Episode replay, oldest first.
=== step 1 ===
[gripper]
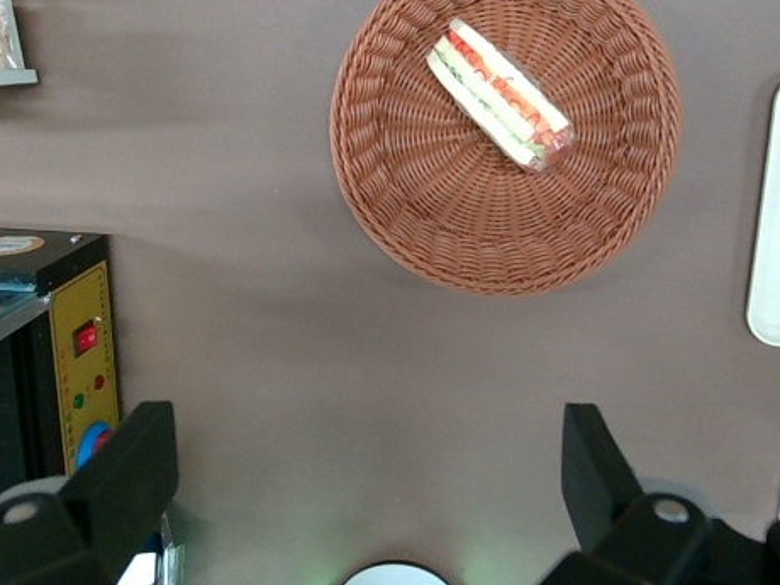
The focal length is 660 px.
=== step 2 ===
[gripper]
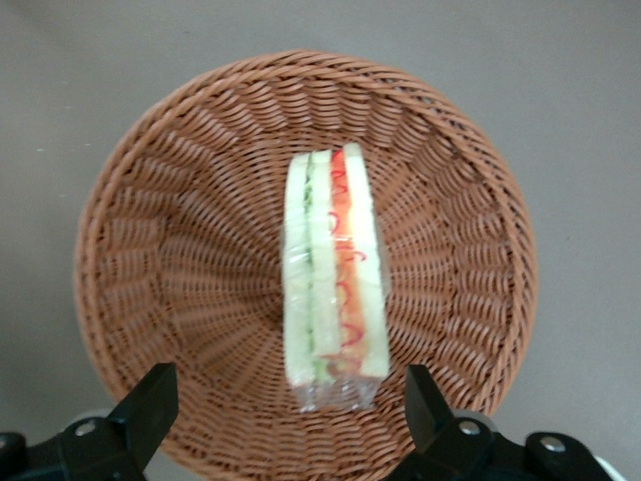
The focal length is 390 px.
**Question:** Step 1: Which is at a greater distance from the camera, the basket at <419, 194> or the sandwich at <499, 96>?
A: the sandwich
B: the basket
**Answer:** B

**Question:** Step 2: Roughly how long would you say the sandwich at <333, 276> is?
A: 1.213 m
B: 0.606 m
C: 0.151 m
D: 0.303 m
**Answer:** C

